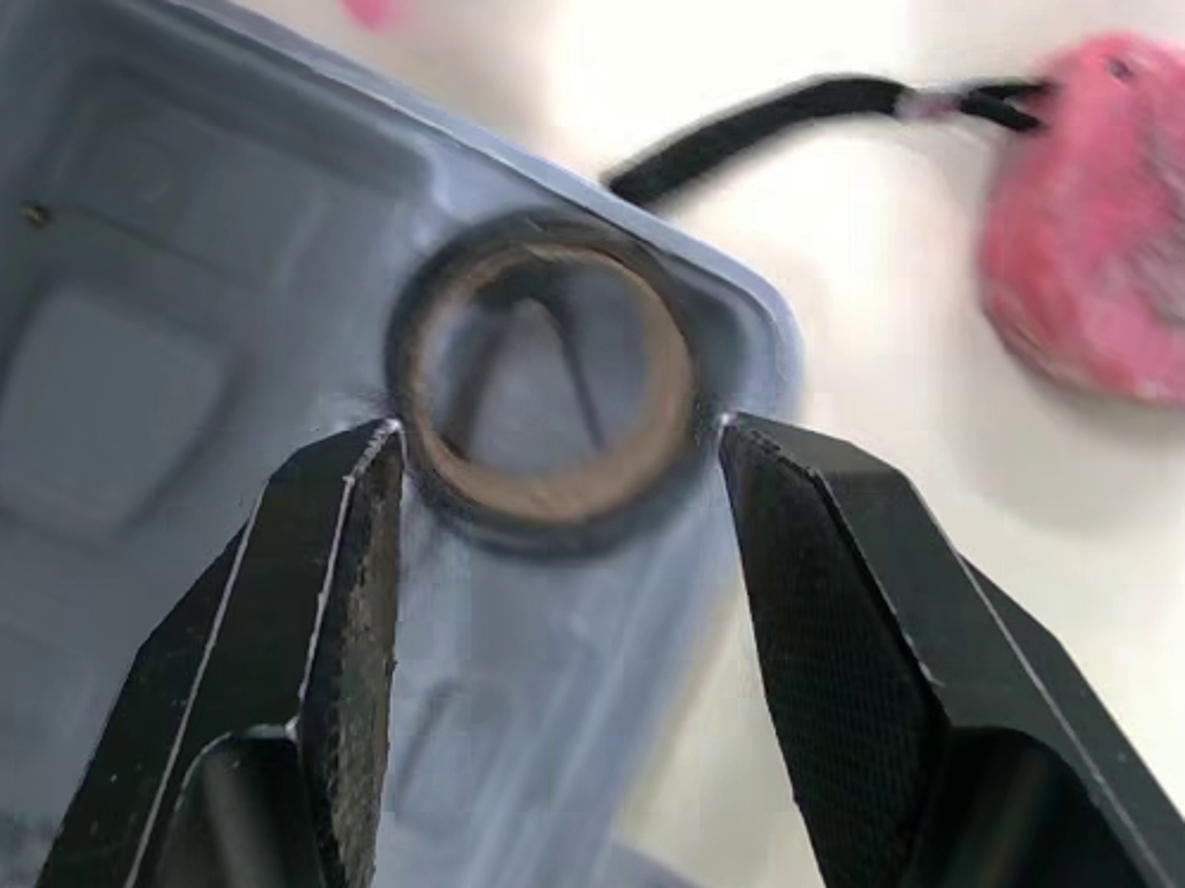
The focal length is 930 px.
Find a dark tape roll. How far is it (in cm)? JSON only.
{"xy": [600, 501], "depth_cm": 12.7}
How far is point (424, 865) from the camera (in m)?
0.127
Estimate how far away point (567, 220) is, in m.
0.122
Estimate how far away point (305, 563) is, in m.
0.070
